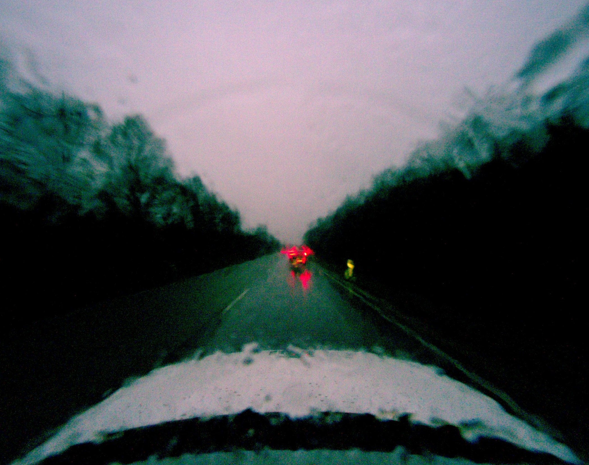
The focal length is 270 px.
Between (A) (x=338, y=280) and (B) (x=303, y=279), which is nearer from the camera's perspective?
(A) (x=338, y=280)

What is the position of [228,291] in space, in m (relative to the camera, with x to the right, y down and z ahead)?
(-2.43, 2.16, 9.84)

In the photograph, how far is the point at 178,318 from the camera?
19.3 ft

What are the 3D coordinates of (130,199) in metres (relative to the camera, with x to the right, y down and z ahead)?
(-13.94, -2.72, 22.92)

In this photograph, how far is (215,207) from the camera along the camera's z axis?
132 feet

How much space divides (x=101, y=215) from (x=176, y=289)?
312 inches

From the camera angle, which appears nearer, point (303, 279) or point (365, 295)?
point (365, 295)

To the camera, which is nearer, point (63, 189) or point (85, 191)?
point (85, 191)

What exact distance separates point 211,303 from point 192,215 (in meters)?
25.2

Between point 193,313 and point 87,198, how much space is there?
13.2 metres

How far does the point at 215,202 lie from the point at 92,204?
25.2 meters

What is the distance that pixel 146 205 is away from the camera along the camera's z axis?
23557 millimetres

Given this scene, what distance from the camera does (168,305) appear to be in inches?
290

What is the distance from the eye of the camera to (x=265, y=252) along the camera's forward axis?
64.5m

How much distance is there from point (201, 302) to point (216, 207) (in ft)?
112

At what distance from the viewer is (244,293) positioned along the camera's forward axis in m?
9.24

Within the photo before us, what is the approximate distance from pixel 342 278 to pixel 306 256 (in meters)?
9.41

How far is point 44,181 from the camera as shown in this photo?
16.3m

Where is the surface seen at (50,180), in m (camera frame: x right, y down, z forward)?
(-15.14, -3.17, 16.68)

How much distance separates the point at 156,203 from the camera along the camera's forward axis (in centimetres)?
2245

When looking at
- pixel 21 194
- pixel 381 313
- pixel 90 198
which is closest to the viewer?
pixel 381 313

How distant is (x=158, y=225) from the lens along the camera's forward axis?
849 inches

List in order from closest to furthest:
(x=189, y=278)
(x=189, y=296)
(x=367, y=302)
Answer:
(x=367, y=302), (x=189, y=296), (x=189, y=278)
